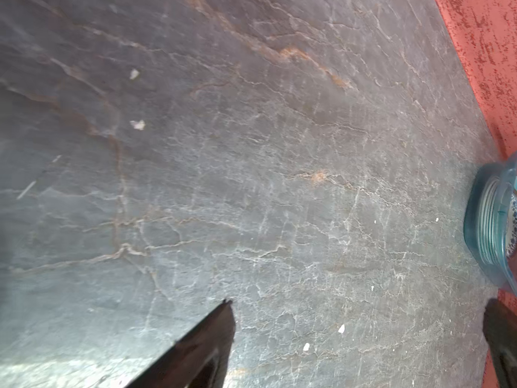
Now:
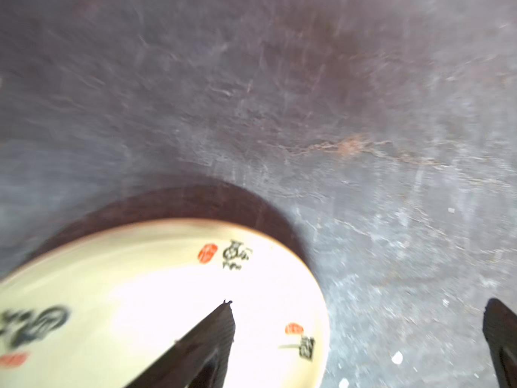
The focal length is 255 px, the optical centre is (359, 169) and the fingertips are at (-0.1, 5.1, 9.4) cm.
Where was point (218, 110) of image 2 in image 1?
[250, 150]
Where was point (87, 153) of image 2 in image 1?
[178, 170]
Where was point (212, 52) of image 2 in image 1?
[251, 118]
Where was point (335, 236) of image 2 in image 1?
[307, 233]
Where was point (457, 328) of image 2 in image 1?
[380, 308]
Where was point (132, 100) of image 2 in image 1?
[207, 141]
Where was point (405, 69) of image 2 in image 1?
[349, 133]
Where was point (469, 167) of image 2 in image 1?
[385, 194]
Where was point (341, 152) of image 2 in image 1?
[313, 179]
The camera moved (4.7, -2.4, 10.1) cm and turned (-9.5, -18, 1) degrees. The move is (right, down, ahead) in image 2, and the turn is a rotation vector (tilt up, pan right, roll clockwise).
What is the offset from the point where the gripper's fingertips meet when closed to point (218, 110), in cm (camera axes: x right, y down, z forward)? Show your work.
In image 1: (250, 150)
Lens distortion: small
With the camera's turn undone = (250, 150) rotated by (9.5, 18, -1) degrees = (334, 111)
Shift in x = 334 - 218 = 116 px
Pixels from centre = 334 - 359 = -25 px
Depth = (focal length * move right - pixels from centre * move ahead) / shift = (255 * 4.7 - (-25) * 10.1) / 116 = (1198.5 - (-252.5)) / 116 = 1451 / 116 = 12.5 cm
Right of the camera ~ -6.9 cm
Down from the camera ~ -2.7 cm
Offset = (right, down, depth) - fingertips = (-6.9, -2.7, 12.5) - (-0.1, 5.1, 9.4) = (-6.8, -7.8, 3.1) cm
Between the fingers? no
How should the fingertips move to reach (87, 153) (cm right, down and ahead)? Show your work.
In image 1: (178, 170)
Lens distortion: small
With the camera's turn undone = (178, 170) rotated by (9.5, 18, -1) degrees = (278, 132)
Shift in x = 278 - 87 = 191 px
Pixels from centre = 278 - 359 = -81 px
Depth = (focal length * move right - pixels from centre * move ahead) / shift = (255 * 4.7 - (-81) * 10.1) / 191 = (1198.5 - (-818.1)) / 191 = 2016.6 / 191 = 10.6 cm
Right of the camera = (x - centre x) * depth / focal length = (87 - 359) * 10.6 / 255 = -11.3 cm
Down from the camera = (y - centre y) * depth / focal length = (153 - 169) * 10.6 / 255 = -0.7 cm
Offset = (right, down, depth) - fingertips = (-11.3, -0.7, 10.6) - (-0.1, 5.1, 9.4) = (-11.2, -5.8, 1.2) cm
Between the fingers? no
